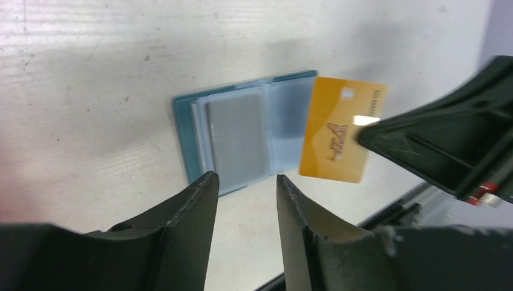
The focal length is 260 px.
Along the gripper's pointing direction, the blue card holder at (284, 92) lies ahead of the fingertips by 0.137 m.
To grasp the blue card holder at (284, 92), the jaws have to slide right.
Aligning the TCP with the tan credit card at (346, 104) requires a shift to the right.
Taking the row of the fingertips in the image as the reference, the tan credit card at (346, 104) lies above it.
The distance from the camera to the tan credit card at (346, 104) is 0.200 m.
